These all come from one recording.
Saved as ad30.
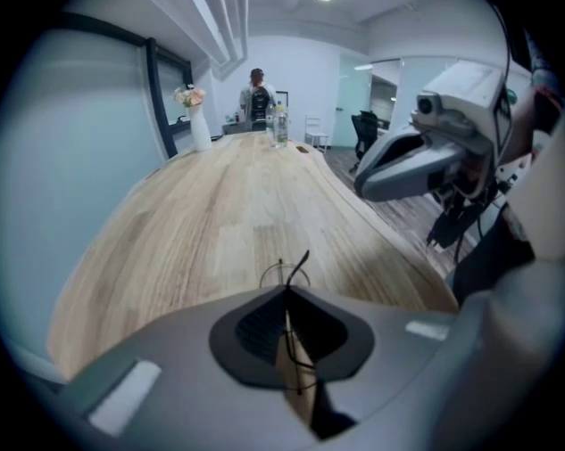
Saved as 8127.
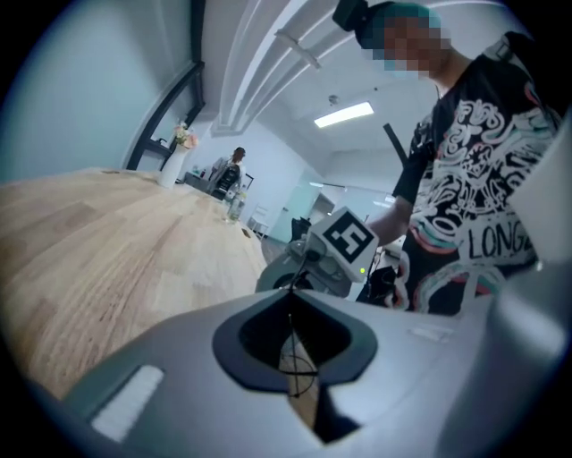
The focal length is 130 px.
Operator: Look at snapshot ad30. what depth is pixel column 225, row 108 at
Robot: Around 88.9 inches
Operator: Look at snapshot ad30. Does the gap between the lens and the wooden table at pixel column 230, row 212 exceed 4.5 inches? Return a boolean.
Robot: True
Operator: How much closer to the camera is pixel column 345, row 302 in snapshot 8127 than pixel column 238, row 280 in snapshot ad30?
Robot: 2.6 inches
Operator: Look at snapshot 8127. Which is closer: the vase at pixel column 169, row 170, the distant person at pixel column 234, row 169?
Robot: The vase
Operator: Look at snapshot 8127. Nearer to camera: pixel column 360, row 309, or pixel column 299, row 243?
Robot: Pixel column 360, row 309
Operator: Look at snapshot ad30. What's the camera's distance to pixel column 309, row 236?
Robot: Around 7.6 inches
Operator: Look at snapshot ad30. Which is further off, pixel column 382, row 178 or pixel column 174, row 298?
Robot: Pixel column 174, row 298
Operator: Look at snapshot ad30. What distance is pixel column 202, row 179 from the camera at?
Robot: Around 13.5 inches
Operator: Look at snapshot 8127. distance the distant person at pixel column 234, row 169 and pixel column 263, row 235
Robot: Around 88.8 inches
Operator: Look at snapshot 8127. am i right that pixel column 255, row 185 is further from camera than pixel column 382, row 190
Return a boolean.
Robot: True
